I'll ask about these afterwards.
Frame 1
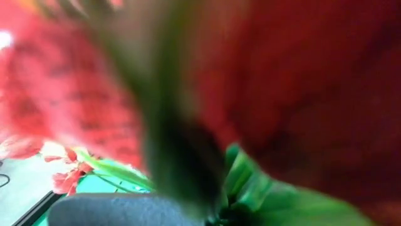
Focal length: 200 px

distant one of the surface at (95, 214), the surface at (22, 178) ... surface at (22, 178)
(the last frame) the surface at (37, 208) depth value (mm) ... 423
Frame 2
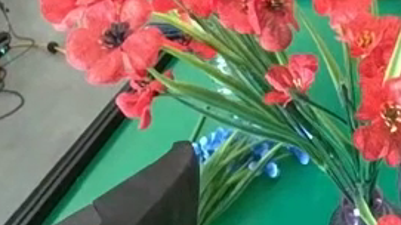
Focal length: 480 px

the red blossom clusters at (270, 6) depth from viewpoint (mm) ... 207
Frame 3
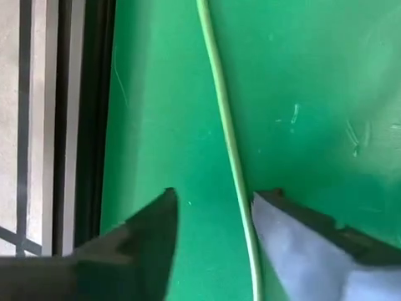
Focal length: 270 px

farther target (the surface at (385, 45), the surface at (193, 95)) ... surface at (193, 95)
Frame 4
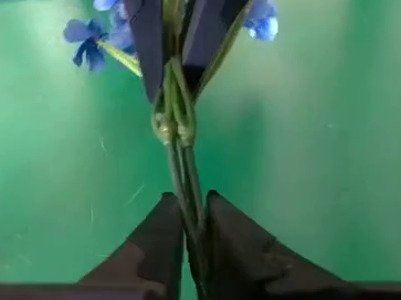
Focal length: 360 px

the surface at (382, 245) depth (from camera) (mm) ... 162
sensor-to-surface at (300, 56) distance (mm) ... 268
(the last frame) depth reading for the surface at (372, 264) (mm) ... 157
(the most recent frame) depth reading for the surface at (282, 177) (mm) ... 194
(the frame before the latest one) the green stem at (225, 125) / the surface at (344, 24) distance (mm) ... 51
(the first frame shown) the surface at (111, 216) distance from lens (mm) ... 36
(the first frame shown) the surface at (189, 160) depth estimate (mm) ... 74
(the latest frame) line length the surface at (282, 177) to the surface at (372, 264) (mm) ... 58
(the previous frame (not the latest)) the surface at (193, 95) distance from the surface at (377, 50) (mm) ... 64
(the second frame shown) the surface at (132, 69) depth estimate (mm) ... 194
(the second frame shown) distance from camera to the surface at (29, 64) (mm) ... 2798
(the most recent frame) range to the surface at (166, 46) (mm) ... 114
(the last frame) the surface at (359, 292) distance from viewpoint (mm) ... 37
